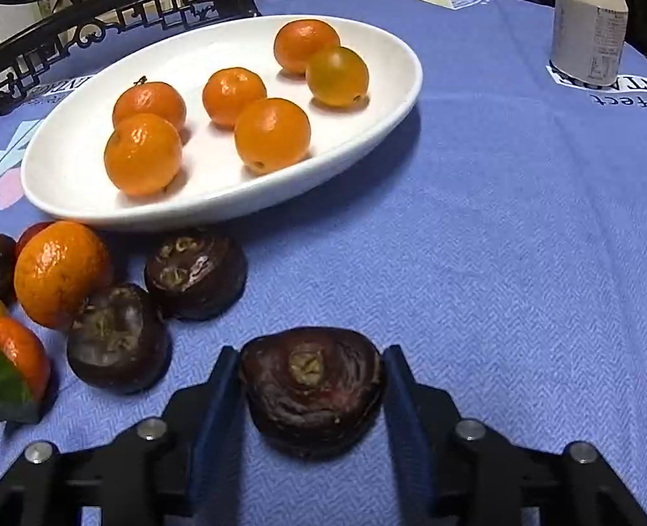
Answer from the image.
Give me the range from the camera to the chestnut at pixel column 313, row 393.
A: 21 mm B: 220 mm C: 47 mm D: 101 mm
D: 101 mm

Please identify which of the spot at pixel column 286, row 20 and the spot at pixel column 290, row 146 is nearest the camera.
A: the spot at pixel column 290, row 146 B: the spot at pixel column 286, row 20
A: the spot at pixel column 290, row 146

Which object, the spot at pixel column 347, row 383 or the blue tablecloth at pixel column 533, row 233, has more distance to the camera?
A: the spot at pixel column 347, row 383 B: the blue tablecloth at pixel column 533, row 233
B: the blue tablecloth at pixel column 533, row 233

I'd like the distance from the camera to the spot at pixel column 178, row 469.
A: 66 mm B: 41 mm
A: 66 mm

What's the 3D distance the blue tablecloth at pixel column 533, row 233 to the chestnut at pixel column 313, row 393?
A: 43 mm B: 72 mm C: 121 mm
C: 121 mm

At what distance from the camera does the spot at pixel column 421, row 225 appear?
A: 292 mm B: 511 mm C: 166 mm D: 896 mm
C: 166 mm

Camera distance of the spot at pixel column 329, row 275?
A: 72 mm B: 155 mm C: 334 mm
B: 155 mm

depth from camera for the spot at pixel column 580, row 203
A: 619 mm B: 319 mm C: 164 mm
C: 164 mm

